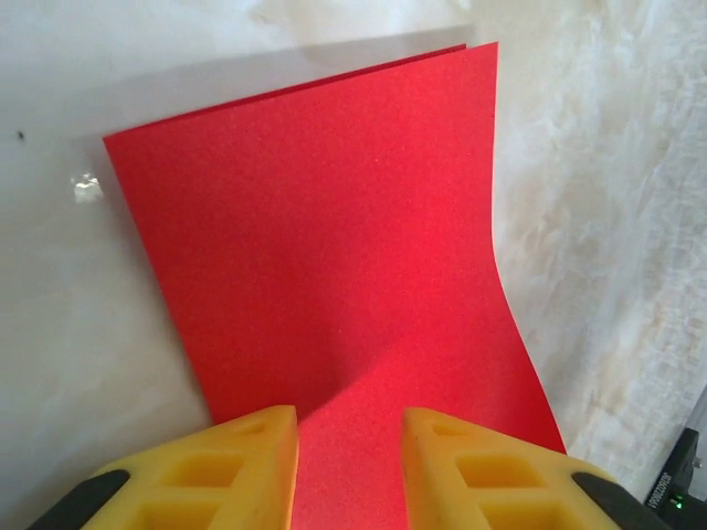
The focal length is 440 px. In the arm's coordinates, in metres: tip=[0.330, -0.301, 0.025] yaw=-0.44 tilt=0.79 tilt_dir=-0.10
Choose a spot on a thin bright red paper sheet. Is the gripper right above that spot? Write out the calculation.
Thin bright red paper sheet: at (313, 218)
Spot straight below the gripper: (326, 412)
Offset right in the picture ≈ -0.003 m
Offset up in the picture ≈ 0.045 m
Picture right, in the arm's axes = (cos(yaw), sin(yaw)) = (cos(-0.44), sin(-0.44)) = (0.905, -0.426)
Picture up, in the arm's axes = (-sin(yaw), cos(yaw)) = (0.426, 0.905)
Move = offset right * picture right + offset up * picture up = -0.003 * (0.905, -0.426) + 0.045 * (0.426, 0.905) = (0.016, 0.042) m
New position = tip + move = (0.330, -0.301) + (0.016, 0.042) = (0.346, -0.259) m
Distance to move = sqrt(0.016^2 + 0.042^2) = 0.045 m
Lined up (within 0.02 m)? 0.045 >= 0.02, so no
